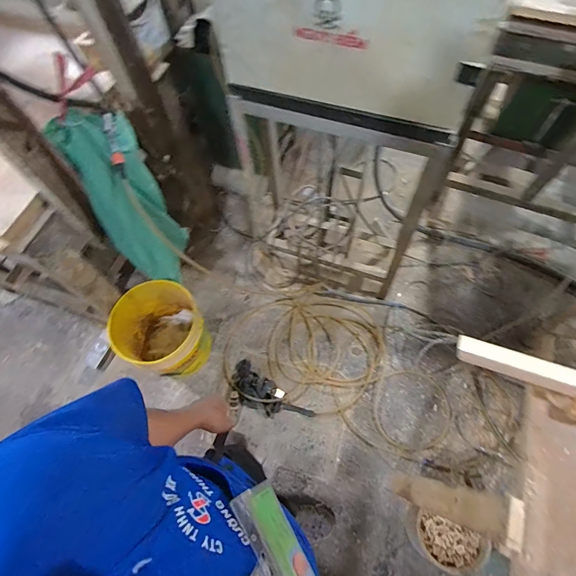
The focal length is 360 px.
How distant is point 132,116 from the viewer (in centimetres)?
113.7

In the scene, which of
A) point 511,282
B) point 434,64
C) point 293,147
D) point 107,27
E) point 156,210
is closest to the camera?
point 434,64

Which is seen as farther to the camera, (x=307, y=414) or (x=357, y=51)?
(x=307, y=414)

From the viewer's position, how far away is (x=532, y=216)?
1.766 m

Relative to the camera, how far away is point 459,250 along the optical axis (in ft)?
5.543

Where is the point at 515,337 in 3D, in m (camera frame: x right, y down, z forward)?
(0.957, 0.207, 1.492)

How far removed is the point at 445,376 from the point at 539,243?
0.872 m

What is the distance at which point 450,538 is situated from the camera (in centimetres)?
114.0

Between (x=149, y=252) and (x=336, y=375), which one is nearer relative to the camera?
(x=149, y=252)

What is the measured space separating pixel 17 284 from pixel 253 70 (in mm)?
1414

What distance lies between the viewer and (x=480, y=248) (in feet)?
5.465

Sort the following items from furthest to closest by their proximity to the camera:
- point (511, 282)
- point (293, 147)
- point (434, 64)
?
point (293, 147), point (511, 282), point (434, 64)

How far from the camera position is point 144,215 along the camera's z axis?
111.0 cm

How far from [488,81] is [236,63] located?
0.876m

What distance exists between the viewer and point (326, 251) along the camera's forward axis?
1.540 metres

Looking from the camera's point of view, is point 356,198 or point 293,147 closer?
point 356,198

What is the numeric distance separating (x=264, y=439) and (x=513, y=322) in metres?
1.112

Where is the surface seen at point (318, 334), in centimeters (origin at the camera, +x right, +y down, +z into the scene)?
(13.6, 21.0, 160.0)

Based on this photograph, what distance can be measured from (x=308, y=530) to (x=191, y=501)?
118.1 cm

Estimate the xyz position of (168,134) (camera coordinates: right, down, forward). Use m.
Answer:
(-0.434, -0.560, 1.294)

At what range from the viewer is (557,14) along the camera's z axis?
0.947 meters

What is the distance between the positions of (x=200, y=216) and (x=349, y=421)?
1.196m

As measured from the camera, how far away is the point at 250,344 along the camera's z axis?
1.597 m
